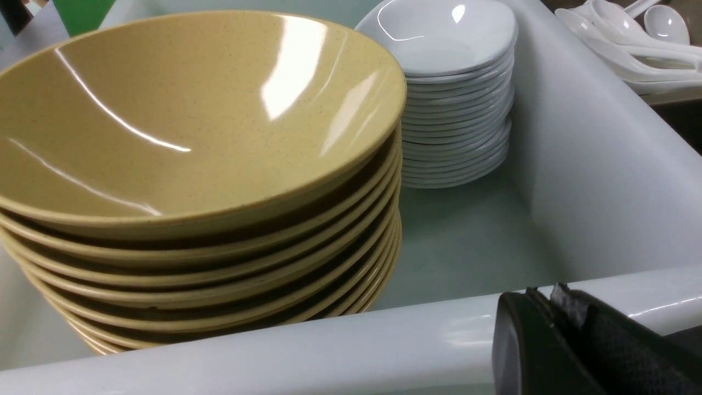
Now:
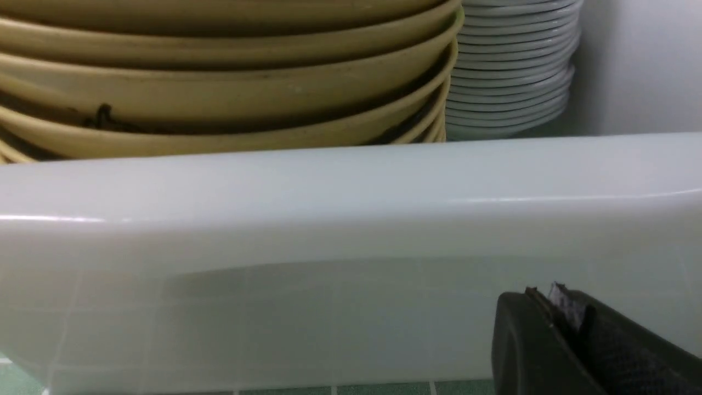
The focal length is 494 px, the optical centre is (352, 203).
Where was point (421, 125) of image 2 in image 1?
[377, 252]
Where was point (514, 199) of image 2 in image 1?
[431, 360]
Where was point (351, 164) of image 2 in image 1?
[325, 338]
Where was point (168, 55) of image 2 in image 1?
[194, 281]
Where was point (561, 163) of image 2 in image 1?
[463, 324]
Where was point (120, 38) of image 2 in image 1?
[162, 278]
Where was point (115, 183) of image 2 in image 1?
[171, 370]
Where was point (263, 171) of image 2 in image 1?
[267, 350]
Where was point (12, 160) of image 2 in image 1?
[86, 336]
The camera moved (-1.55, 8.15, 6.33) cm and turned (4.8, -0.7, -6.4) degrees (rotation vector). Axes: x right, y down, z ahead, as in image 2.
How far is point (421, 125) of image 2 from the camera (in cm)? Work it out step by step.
In image 1: (377, 252)
Lens distortion: small
Without the rotation = (377, 252) rotated by (-4.8, 0.7, 6.4) degrees = (375, 297)
Shift in y = 297 - 125 = 172 px
Pixels from centre = 297 - 203 = 94 px
Depth = (focal length × move down - pixels from centre × move ahead) / shift = (494 × 8.15 - 94 × 6.33) / 172 = (4026.1 - 595.02) / 172 = 3431.08 / 172 = 19.9 cm
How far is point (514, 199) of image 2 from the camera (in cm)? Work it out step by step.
In image 1: (431, 360)
Lens distortion: small
Without the rotation = (431, 360) rotated by (-4.8, 0.7, 6.4) degrees = (419, 416)
Shift in y = 416 - 199 = 217 px
Pixels from centre = 416 - 203 = 213 px
Depth = (focal length × move down - pixels from centre × move ahead) / shift = (494 × 8.15 - 213 × 6.33) / 217 = (4026.1 - 1348.29) / 217 = 2677.81 / 217 = 12.3 cm
